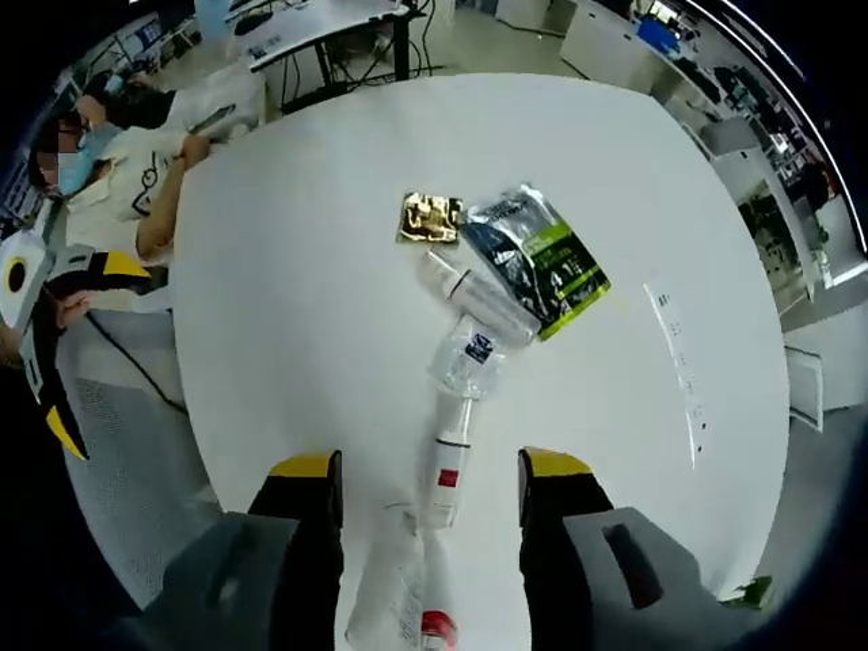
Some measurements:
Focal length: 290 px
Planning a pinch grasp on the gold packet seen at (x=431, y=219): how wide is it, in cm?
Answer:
6
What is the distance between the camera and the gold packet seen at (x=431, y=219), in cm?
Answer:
29
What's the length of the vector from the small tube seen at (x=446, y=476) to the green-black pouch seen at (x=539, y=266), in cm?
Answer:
22
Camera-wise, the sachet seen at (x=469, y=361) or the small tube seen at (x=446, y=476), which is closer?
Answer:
small tube
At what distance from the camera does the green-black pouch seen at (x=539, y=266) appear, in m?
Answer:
0.28
